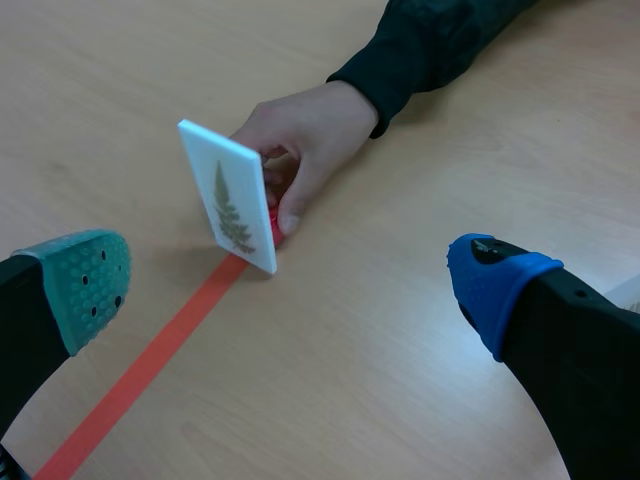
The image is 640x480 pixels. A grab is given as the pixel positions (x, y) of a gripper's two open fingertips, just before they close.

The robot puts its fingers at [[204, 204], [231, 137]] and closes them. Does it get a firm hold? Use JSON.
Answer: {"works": true}

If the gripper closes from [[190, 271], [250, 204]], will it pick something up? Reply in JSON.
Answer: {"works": false, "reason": "misses"}

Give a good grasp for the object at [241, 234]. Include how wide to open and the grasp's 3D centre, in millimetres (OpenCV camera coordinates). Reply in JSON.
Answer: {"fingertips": [[182, 152], [276, 203]], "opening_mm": 79, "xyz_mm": [-63, -39, 248]}

